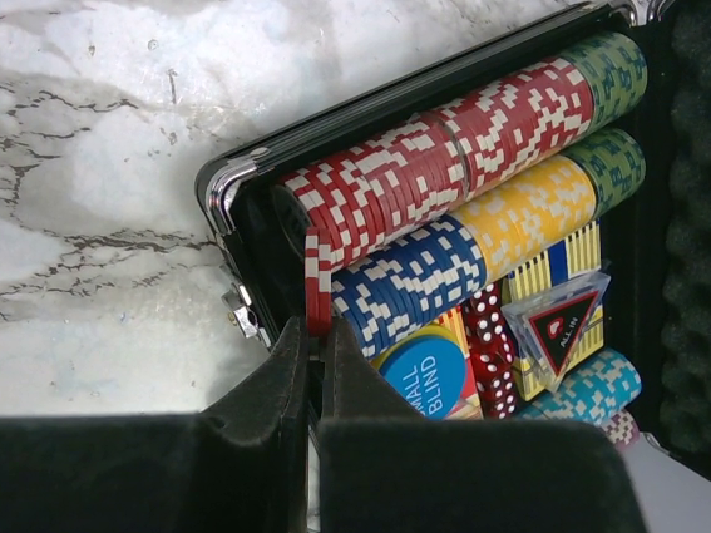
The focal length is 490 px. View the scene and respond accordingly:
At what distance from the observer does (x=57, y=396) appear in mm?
182

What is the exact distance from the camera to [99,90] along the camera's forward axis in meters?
0.158

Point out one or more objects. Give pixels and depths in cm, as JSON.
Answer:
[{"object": "open case", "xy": [228, 192], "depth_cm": 15.5}]

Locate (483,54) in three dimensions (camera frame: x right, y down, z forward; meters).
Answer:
(0.051, -0.084, 0.195)

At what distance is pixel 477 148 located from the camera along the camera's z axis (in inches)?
7.15

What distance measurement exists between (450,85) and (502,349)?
13.8 centimetres

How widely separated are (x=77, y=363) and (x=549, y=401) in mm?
250

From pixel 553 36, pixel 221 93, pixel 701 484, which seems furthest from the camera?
pixel 701 484

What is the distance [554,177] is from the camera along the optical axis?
21.9cm

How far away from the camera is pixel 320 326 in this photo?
5.18 inches

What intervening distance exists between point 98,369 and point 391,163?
0.136 metres

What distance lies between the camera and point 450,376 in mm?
228

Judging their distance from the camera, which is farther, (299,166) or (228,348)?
(228,348)

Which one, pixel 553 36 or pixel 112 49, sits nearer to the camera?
pixel 112 49

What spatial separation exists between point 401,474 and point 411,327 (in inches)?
6.54

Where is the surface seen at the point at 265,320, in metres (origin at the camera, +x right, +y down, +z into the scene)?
(-0.032, 0.019, 0.174)

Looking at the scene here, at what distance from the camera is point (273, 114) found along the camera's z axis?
18.9cm

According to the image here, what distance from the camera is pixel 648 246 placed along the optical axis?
27.0 cm
